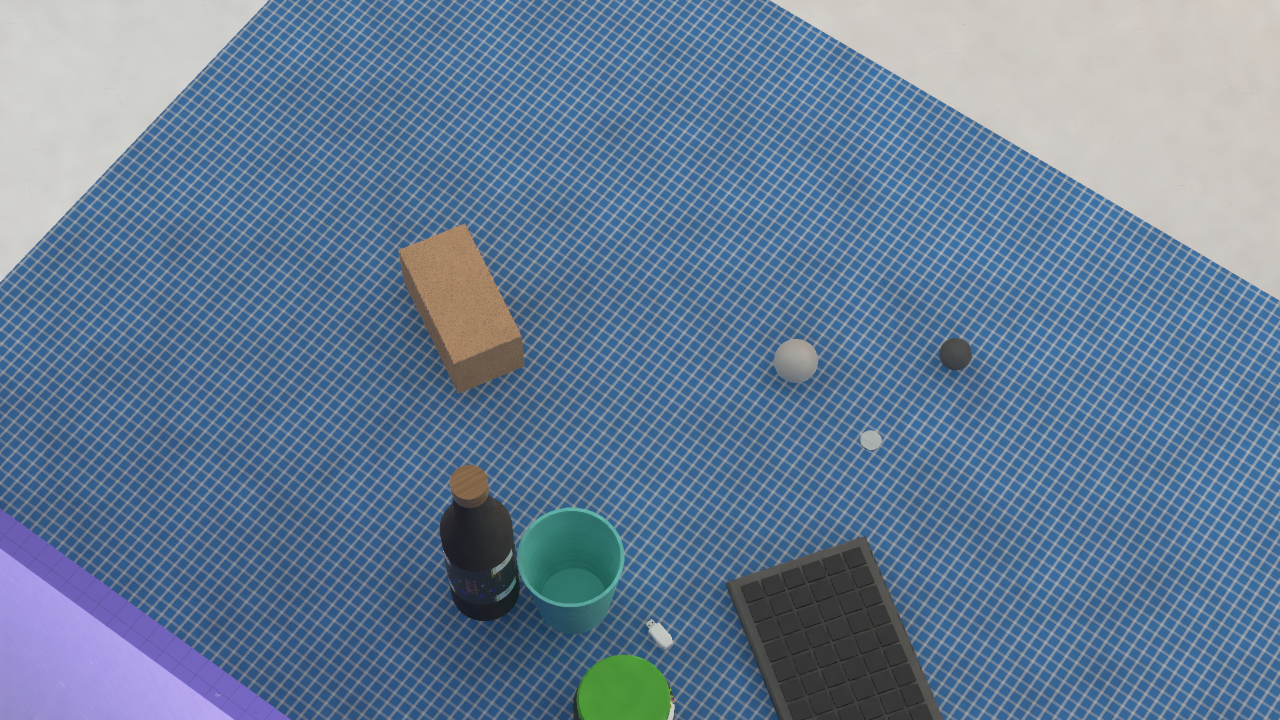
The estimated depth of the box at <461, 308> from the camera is 2.21 m.
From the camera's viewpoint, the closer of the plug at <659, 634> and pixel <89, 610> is pixel <89, 610>.
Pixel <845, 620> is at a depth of 2.13 m.
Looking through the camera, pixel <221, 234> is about 2.32 m away.
